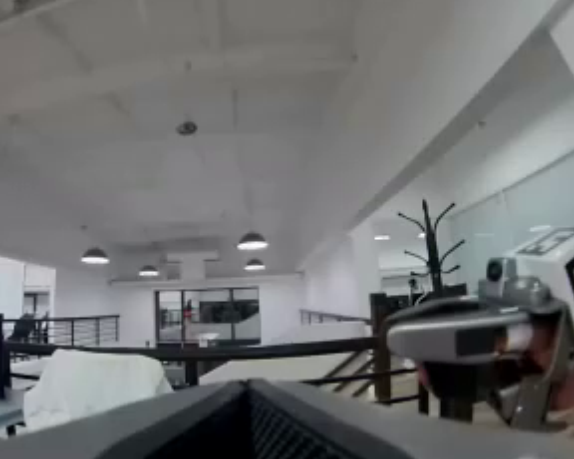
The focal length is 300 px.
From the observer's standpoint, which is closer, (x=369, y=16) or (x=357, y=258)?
(x=369, y=16)

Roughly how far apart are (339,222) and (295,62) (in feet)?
6.089

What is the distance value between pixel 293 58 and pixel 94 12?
177.0 centimetres

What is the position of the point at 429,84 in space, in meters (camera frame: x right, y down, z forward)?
(0.856, -0.845, 1.648)

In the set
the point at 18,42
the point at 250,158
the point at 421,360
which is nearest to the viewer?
the point at 421,360

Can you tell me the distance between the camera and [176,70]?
2.532m

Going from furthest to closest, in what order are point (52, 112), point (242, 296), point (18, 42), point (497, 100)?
point (242, 296) > point (52, 112) > point (18, 42) > point (497, 100)

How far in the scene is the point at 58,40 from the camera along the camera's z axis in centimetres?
190.7

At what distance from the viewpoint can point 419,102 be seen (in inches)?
70.43

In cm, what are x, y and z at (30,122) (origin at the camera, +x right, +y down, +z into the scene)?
(-303.2, -135.2, 273.2)

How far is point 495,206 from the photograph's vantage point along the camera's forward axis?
3.291 meters

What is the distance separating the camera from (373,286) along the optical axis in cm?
396.6

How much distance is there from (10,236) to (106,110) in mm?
2725

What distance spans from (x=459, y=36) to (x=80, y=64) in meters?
3.008

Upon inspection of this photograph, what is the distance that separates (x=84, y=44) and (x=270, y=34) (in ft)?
5.428

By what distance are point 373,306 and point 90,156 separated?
418.5 cm

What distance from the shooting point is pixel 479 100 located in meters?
1.336

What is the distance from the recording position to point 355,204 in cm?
308.8

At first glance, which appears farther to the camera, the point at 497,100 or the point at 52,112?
the point at 52,112

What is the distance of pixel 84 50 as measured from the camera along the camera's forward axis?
2.106 meters

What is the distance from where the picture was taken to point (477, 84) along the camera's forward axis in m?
1.273

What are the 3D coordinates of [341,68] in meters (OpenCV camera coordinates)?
(0.559, -1.539, 2.738)

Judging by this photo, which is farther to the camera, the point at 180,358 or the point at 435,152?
the point at 435,152
